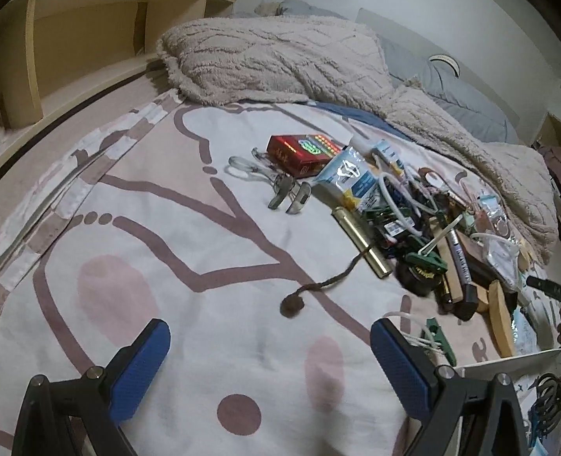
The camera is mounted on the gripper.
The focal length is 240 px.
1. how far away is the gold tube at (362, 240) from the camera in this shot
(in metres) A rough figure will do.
Approximately 0.21 m.
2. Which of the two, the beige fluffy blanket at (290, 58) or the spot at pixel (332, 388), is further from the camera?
The beige fluffy blanket at (290, 58) is further away.
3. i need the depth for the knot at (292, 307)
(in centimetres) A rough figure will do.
Maybe 15 cm.
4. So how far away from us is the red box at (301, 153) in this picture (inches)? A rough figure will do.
It's 10 in away.
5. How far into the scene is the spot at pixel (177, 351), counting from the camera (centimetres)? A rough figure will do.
It's 11 cm away.
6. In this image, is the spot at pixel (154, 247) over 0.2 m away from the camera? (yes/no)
No
